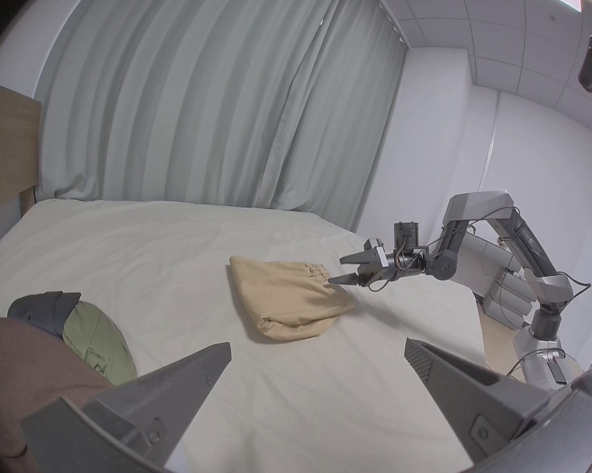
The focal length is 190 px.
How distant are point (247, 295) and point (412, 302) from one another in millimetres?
525

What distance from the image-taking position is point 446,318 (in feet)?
1.53

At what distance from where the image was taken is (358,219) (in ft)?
7.39

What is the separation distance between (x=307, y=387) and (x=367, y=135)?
7.073 ft

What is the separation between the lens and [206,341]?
10.09 inches

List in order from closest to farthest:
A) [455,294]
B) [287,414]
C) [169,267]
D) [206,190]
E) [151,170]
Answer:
[287,414] < [169,267] < [455,294] < [151,170] < [206,190]

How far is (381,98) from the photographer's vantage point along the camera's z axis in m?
1.67

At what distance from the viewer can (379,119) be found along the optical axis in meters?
1.78

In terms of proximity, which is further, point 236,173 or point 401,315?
point 236,173

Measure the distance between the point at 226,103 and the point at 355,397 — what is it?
136.4 centimetres

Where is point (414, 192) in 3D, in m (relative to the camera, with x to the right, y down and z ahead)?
(1.319, -0.525, 1.855)

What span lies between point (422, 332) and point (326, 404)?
1.129ft

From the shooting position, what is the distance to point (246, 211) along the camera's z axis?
1.19m

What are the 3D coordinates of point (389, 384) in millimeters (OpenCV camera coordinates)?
(156, 253, 236)

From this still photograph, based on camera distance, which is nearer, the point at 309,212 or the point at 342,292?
the point at 342,292

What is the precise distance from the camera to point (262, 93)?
41.55 inches

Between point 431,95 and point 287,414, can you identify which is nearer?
point 287,414

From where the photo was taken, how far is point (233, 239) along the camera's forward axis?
2.234ft

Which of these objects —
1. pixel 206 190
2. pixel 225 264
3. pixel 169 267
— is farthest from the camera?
pixel 206 190

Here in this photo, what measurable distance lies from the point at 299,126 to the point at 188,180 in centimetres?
88.1

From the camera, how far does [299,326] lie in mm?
318

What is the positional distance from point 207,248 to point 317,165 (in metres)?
1.29

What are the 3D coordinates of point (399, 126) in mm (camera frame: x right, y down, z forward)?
(1181, -1321, 1845)
